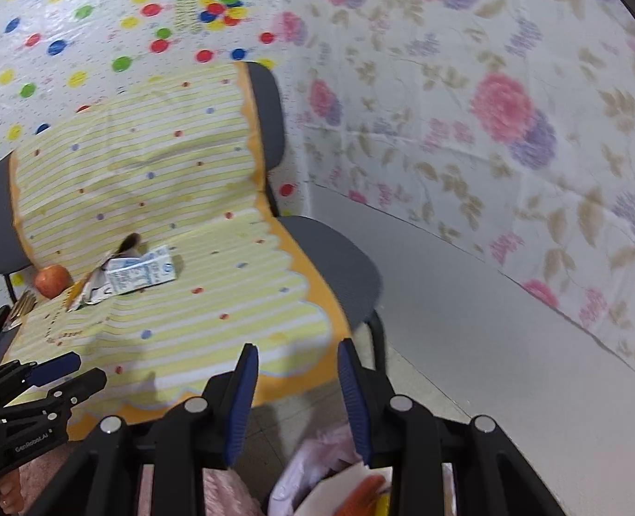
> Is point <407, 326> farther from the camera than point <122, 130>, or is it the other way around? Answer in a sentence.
Out of point <407, 326> and point <122, 130>, the one further from the camera is point <407, 326>.
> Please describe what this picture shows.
Black gripper jaws are seen in front of a dark chair draped with a yellow striped cloth, on which rest a reddish round fruit and a crumpled wrapper, with floral and dotted coverings behind it.
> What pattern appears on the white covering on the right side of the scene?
Pink and purple flowers with leaves
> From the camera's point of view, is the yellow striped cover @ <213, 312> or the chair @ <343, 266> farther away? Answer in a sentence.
Comparing the yellow striped cover @ <213, 312> and the chair @ <343, 266>, the more distant object is the chair.
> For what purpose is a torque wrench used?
A torque wrench is used to tighten a fastener to a specified torque.
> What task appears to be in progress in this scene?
Possibly picking up or tidying items
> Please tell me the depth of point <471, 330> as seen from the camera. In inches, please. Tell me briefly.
Point <471, 330> has a depth from the camera of 20.8 in.
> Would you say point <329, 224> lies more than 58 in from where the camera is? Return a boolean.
false
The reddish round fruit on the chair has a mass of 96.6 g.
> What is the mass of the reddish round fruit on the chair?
The mass of the fruit is 96.6 g.
